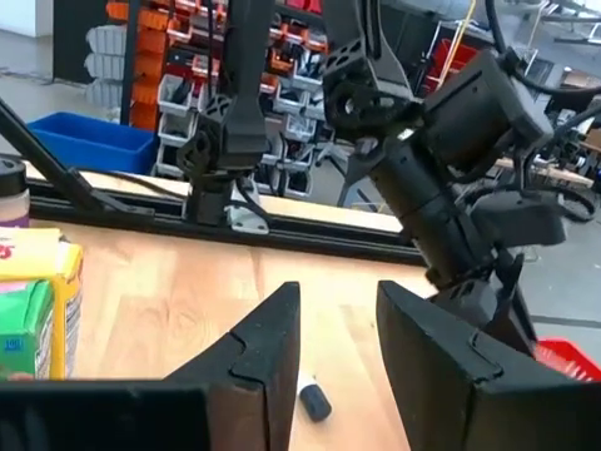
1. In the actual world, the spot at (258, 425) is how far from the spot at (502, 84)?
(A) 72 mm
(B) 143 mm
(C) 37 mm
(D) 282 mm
(D) 282 mm
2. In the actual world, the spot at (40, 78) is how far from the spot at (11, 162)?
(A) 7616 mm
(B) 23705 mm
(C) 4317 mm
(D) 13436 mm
(C) 4317 mm
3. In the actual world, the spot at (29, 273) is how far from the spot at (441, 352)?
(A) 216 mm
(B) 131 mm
(A) 216 mm
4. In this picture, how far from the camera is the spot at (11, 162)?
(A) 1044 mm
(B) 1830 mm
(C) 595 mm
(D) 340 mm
(D) 340 mm
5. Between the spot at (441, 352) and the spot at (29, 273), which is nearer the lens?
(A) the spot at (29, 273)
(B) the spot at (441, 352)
(B) the spot at (441, 352)
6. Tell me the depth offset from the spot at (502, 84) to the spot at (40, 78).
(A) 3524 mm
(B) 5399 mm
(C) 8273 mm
(A) 3524 mm
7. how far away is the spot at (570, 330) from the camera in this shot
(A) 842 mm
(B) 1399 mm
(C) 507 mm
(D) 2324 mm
(D) 2324 mm
